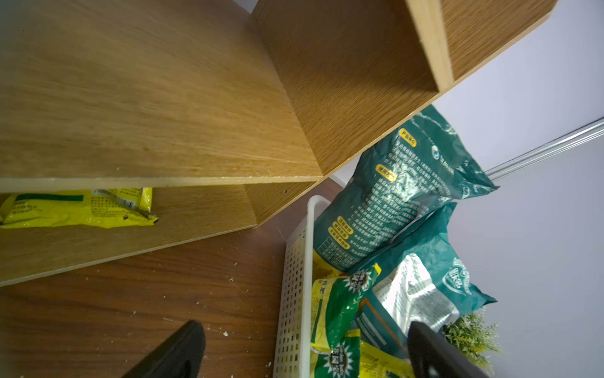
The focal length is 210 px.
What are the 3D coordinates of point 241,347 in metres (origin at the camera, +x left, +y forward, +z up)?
(0.081, 0.274, -0.199)

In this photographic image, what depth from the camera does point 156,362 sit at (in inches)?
2.50

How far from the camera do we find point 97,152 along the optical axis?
0.114 meters

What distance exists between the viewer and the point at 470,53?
0.181 m

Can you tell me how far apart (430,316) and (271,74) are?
385 millimetres

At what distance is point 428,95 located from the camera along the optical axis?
0.201 meters

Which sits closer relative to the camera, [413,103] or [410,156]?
[413,103]

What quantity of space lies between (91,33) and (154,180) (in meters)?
0.103

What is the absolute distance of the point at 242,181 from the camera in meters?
0.185

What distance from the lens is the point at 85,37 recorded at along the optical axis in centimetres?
13.7

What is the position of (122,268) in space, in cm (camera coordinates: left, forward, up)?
(19.8, 22.9, -8.2)

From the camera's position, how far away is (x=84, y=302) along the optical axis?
0.199 m

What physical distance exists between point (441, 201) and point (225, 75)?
0.315 m

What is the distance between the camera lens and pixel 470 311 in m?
0.304

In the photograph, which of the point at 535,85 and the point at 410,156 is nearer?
the point at 410,156

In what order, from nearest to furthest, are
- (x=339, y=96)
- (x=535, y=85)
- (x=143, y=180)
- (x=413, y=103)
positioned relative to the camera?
(x=143, y=180), (x=413, y=103), (x=339, y=96), (x=535, y=85)

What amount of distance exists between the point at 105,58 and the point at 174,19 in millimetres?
96

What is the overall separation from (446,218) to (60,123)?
0.394m

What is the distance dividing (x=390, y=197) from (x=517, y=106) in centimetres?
59.6

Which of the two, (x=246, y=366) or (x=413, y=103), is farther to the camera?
(x=246, y=366)

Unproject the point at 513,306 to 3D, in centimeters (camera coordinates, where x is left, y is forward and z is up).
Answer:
(-60.8, 59.3, -31.7)

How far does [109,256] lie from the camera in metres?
0.213

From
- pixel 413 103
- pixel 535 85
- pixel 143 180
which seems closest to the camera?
pixel 143 180
